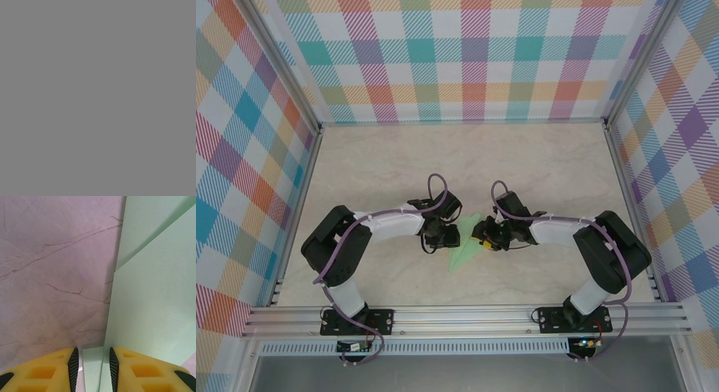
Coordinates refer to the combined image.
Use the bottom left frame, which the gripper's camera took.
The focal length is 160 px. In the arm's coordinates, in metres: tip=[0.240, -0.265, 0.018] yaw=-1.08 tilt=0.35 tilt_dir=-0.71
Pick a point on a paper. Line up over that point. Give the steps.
Paper: at (159, 290)
Where the gripper would land: (92, 352)
Offset right in the image ≈ 0.039 m
Offset up in the image ≈ 0.037 m
Image right, in the arm's axes = (cos(yaw), sin(yaw)) = (cos(-1.08), sin(-1.08)) = (0.471, -0.882)
Image up, in the arm's axes = (-sin(yaw), cos(yaw)) = (0.882, 0.471)
Move = offset right * image right + offset up * image up = 0.039 * (0.471, -0.882) + 0.037 * (0.882, 0.471) = (0.051, -0.017) m
New position = tip + move = (0.240, -0.265) + (0.051, -0.017) = (0.291, -0.282) m
Length of the move = sqrt(0.051^2 + (-0.017)^2) = 0.054 m
Lined up before moving (within 0.02 m)? 0.054 >= 0.02, so no
